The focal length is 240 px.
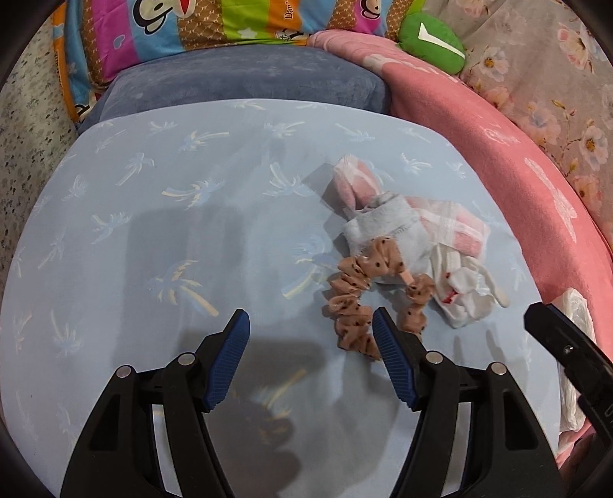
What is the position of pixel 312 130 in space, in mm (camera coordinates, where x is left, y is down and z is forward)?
(-1, -140, 248)

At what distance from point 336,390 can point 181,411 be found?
0.10 m

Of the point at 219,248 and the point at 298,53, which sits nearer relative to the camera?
the point at 219,248

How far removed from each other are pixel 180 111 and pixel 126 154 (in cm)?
10.4

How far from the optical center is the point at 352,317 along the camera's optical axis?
13.4 centimetres

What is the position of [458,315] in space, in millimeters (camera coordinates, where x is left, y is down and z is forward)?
(-110, 48, 147)

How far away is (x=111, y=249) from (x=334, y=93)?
1.730 feet

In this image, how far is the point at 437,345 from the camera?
14.4cm

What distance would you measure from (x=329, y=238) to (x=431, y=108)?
0.48 meters

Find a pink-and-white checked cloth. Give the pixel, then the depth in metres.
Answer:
(452, 226), 0.161 metres

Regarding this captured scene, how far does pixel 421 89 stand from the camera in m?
0.42

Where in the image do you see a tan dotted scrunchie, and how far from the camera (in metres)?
[354,302], 0.133 metres

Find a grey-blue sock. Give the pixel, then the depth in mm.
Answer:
[387, 226], 140 mm

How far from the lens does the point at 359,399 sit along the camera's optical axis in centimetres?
11.9

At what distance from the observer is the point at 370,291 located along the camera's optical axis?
157 mm

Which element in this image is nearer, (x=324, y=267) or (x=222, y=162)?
(x=324, y=267)

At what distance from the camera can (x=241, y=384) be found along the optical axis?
11.3 centimetres

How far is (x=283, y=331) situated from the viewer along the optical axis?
133 mm

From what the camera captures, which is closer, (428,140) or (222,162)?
(222,162)

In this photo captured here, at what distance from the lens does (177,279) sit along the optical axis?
0.14 meters
